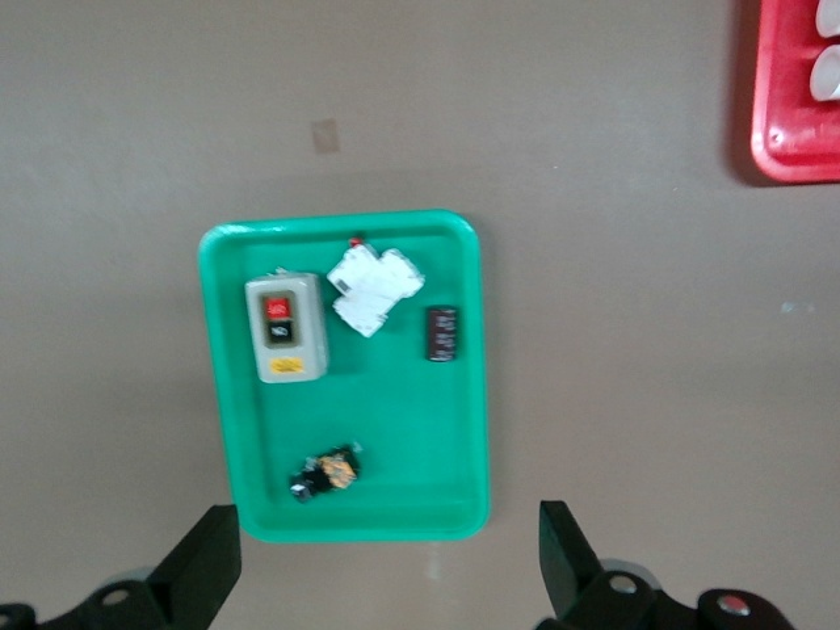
Counting only the direction the gripper points, the tray @ 415,412 is ahead of the jaw tips by 35.5cm.
